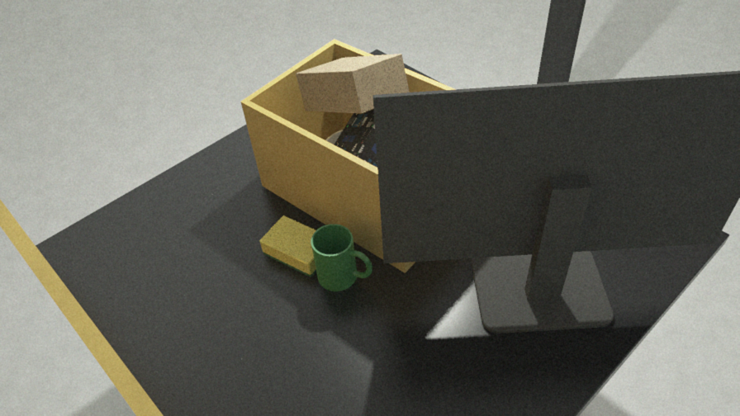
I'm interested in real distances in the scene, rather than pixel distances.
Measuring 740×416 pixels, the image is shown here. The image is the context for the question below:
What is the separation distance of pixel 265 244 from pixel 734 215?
6.226ft

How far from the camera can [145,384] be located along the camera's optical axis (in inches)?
39.27

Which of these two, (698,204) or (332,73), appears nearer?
(698,204)

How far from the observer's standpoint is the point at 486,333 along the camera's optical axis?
1.027m

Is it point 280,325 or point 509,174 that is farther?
point 280,325

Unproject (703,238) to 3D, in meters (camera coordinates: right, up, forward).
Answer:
(0.535, -0.050, 0.988)

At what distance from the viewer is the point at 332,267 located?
105.1 centimetres

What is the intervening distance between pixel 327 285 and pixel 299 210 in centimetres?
21.0

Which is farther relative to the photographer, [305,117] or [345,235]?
[305,117]

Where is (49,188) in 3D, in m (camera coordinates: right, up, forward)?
(-1.340, 0.081, 2.567)

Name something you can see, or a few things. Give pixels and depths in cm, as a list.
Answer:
- monitor (555, 183): 86.5 cm
- box (352, 82): 105.8 cm
- sponge (291, 245): 113.1 cm
- mug (339, 265): 105.1 cm

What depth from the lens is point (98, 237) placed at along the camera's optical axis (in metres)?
1.226

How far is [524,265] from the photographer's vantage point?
110.6 centimetres

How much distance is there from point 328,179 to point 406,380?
372 millimetres

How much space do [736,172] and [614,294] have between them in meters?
0.290

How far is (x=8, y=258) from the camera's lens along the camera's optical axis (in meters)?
2.312

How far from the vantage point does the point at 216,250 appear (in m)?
1.185

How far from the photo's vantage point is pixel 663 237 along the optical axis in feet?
3.221
